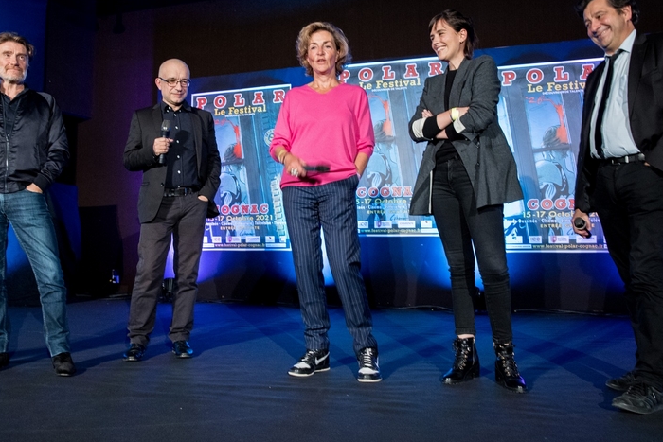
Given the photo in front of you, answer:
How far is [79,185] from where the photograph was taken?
6440 millimetres

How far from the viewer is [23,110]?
2.75m

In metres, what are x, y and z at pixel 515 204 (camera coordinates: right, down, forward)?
(1.60, -0.14, 5.03)

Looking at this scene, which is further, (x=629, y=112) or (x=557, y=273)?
(x=557, y=273)

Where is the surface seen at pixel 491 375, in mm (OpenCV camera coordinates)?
(699, 677, 2533)

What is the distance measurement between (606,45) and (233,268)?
4289mm

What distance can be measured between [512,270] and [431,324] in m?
1.22

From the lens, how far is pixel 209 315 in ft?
15.8

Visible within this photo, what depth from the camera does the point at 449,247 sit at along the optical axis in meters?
2.49

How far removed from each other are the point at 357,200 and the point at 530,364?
290cm

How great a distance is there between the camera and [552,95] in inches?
197

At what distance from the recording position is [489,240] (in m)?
2.35

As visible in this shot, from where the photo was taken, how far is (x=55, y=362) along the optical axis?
260 cm

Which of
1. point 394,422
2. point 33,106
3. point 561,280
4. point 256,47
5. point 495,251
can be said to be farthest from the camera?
point 256,47

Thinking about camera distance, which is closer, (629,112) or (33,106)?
(629,112)

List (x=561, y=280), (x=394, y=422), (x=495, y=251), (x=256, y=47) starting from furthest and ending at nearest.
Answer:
(x=256, y=47) > (x=561, y=280) > (x=495, y=251) > (x=394, y=422)

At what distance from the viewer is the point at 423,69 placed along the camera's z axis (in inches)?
207

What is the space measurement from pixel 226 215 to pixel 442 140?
3.65 m

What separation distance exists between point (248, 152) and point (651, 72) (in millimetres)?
4156

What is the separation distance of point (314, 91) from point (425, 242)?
9.59 ft

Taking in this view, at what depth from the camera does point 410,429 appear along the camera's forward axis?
1778 mm

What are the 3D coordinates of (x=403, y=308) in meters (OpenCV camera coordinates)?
(0.65, 0.80, 5.27)
